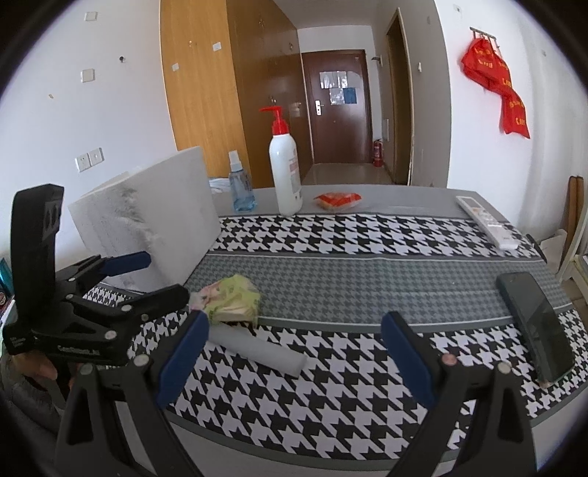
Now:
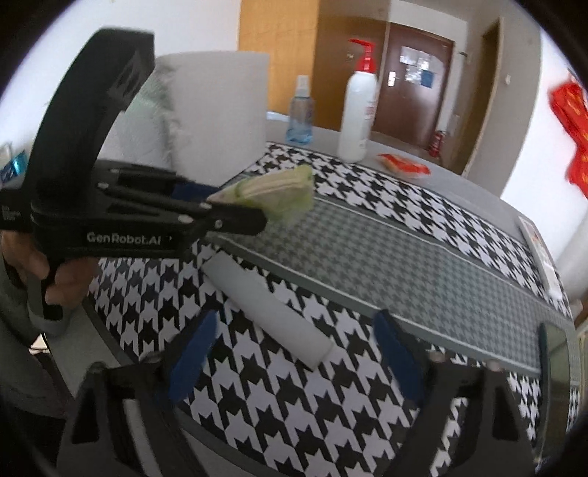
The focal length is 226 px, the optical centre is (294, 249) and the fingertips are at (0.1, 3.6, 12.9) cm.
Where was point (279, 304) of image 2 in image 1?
[262, 342]
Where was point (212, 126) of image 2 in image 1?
[175, 224]
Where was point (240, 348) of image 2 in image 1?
[244, 378]
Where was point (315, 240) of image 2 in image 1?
[276, 290]
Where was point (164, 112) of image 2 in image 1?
[138, 224]
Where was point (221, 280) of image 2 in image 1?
[218, 338]
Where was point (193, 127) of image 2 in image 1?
[162, 230]
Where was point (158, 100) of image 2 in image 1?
[130, 216]
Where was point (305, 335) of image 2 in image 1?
[285, 357]
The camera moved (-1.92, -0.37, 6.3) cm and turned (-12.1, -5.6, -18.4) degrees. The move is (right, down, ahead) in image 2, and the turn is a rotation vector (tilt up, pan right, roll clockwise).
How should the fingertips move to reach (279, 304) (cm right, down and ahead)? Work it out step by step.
Match in image 1: (262, 342)
Lens distortion: too large to triangulate
Depth ≈ 14.2 cm
Right of the camera = (x − centre x) × depth ÷ focal length = (279 − 294) × 14.2 ÷ 226 = -0.9 cm
Down from the camera = (y − centre y) × depth ÷ focal length = (304 − 249) × 14.2 ÷ 226 = 3.5 cm
Offset = (right, down, depth) − fingertips = (-0.9, 3.5, 14.2) − (0.1, 3.6, 12.9) = (-1.0, -0.1, 1.3) cm
Would closing now pinch that exact spot? maybe
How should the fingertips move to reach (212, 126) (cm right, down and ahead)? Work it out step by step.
Match in image 1: (175, 224)
Lens distortion: too large to triangulate
Depth ≈ 19.3 cm
Right of the camera ≈ -8.3 cm
Down from the camera ≈ -12.6 cm
Offset = (right, down, depth) − fingertips = (-8.3, -12.6, 19.3) − (0.1, 3.6, 12.9) = (-8.4, -16.2, 6.4) cm
Would closing now pinch that exact spot? no
